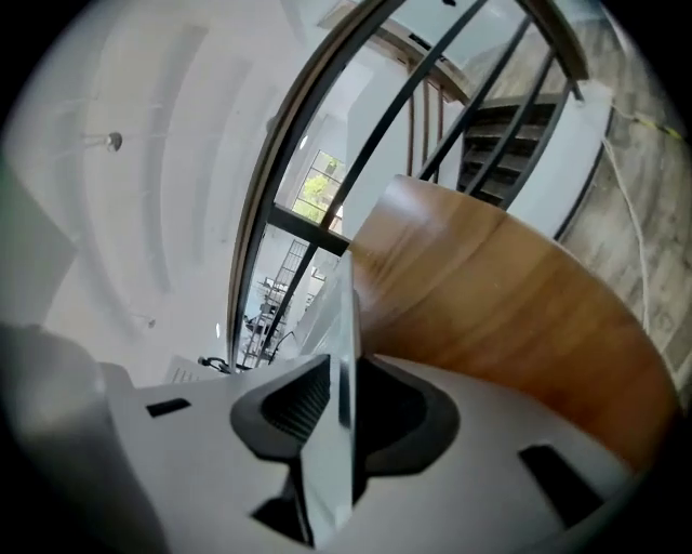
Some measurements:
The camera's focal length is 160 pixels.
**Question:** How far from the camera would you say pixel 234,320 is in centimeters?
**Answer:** That's 69.2 cm.

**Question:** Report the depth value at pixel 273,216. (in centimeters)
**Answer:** Roughly 43.4 cm.

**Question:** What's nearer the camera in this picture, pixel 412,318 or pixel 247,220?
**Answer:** I'd say pixel 412,318.

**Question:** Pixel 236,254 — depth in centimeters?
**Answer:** It's about 48.7 cm away.

